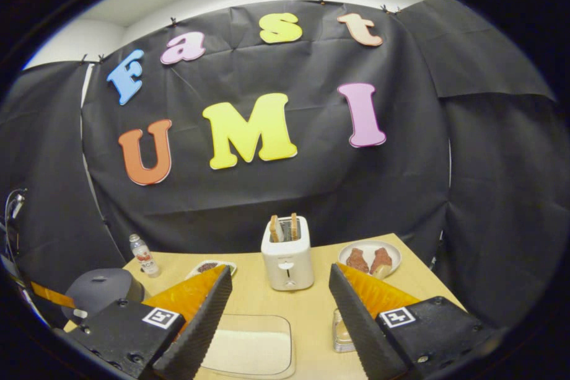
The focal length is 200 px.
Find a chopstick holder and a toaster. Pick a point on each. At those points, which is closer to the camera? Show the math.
Chopstick holder: at (341, 335), depth ≈ 26.6 cm
Toaster: at (286, 255), depth ≈ 46.0 cm
Compare the depths: 26.6 < 46.0
Answer: chopstick holder
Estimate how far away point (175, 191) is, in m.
0.795
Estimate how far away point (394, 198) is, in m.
0.809
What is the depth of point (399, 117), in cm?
72.9
